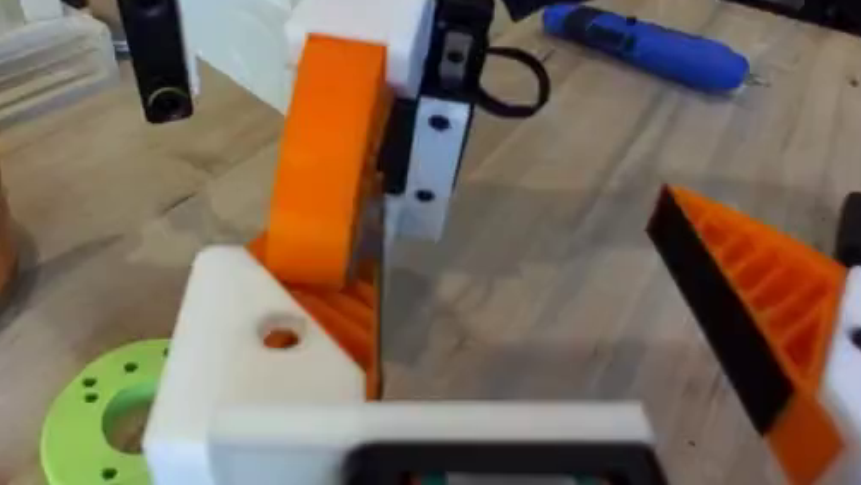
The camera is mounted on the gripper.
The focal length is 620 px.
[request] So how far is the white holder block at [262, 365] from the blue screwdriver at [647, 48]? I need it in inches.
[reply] 23.0in
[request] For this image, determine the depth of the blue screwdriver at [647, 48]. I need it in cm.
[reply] 62.0cm
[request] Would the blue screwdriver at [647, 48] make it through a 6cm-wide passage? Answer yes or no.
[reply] yes
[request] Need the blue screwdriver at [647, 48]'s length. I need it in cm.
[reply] 20.5cm
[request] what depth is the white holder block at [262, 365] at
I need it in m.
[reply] 0.156m
